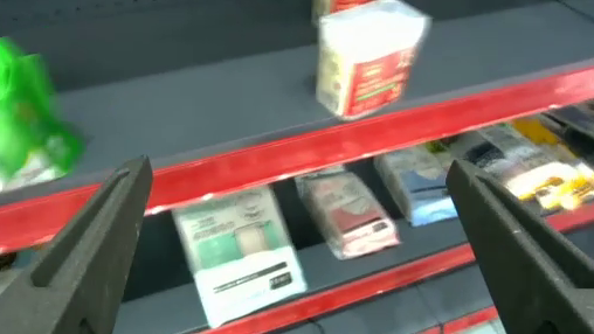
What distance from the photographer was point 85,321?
0.081 meters

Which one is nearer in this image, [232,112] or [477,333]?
[232,112]

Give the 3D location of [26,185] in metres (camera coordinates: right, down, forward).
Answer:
(-0.219, 0.014, 0.294)

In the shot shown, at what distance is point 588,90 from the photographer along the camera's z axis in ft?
1.491

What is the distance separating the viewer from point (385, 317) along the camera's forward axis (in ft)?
3.305

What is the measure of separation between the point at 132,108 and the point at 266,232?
338 mm

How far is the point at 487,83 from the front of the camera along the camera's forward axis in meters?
0.400

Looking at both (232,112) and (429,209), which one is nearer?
(232,112)

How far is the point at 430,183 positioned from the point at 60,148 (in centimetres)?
67.0

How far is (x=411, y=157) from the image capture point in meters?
0.834

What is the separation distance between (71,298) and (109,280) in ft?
0.063

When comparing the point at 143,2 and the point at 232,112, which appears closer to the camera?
the point at 232,112

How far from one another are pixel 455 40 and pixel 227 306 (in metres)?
0.492

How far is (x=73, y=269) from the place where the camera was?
8.2cm

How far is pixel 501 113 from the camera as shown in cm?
42.1

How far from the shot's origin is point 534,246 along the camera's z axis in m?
0.093

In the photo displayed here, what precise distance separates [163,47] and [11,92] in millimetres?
236

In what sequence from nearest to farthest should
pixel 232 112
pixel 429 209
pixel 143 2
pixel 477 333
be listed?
pixel 232 112 < pixel 143 2 < pixel 429 209 < pixel 477 333

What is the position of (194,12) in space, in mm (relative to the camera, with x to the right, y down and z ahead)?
(-138, -208, 518)

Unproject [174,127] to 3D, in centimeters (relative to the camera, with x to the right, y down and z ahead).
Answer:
(-11.6, -3.7, 35.7)

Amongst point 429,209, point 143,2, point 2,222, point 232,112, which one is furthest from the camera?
point 429,209

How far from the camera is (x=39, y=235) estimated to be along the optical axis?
1.013ft

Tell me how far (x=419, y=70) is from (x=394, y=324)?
79.0 centimetres
